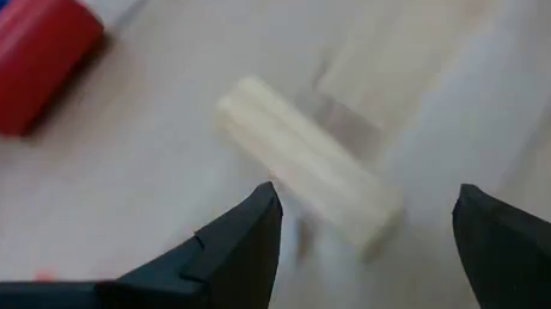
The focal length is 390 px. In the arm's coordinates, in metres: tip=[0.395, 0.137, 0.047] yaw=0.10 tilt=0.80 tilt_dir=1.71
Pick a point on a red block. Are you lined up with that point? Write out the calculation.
Red block: pixel (19, 54)
Going straight down, the gripper lands at: (362, 226)
Error right in the image ~ -0.121 m
Error up in the image ~ 0.055 m
Image right, in the arm's axes = (cos(yaw), sin(yaw)) = (cos(0.10), sin(0.10)) = (0.995, 0.100)
Image up, in the arm's axes = (-sin(yaw), cos(yaw)) = (-0.100, 0.995)
Move = error right * image right + error up * image up = -0.121 * (0.995, 0.100) + 0.055 * (-0.100, 0.995) = (-0.126, 0.043) m
Goal = tip + move = (0.395, 0.137) + (-0.126, 0.043) = (0.269, 0.180) m
Length of the move = sqrt((-0.126)**2 + 0.043**2) = 0.133 m
Lined up (within 0.02 m)? 0.133 >= 0.02, so no
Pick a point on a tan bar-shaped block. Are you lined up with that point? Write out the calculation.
Tan bar-shaped block: pixel (307, 165)
Going straight down, the gripper lands at: (362, 226)
Error right in the image ~ -0.019 m
Error up in the image ~ 0.022 m
Image right, in the arm's axes = (cos(yaw), sin(yaw)) = (cos(0.10), sin(0.10)) = (0.995, 0.100)
Image up, in the arm's axes = (-sin(yaw), cos(yaw)) = (-0.100, 0.995)
Move = error right * image right + error up * image up = -0.019 * (0.995, 0.100) + 0.022 * (-0.100, 0.995) = (-0.021, 0.020) m
Goal = tip + move = (0.395, 0.137) + (-0.021, 0.020) = (0.374, 0.157) m
Length of the move = sqrt((-0.021)**2 + 0.020**2) = 0.029 m
Lined up (within 0.02 m)? 0.029 >= 0.02, so no
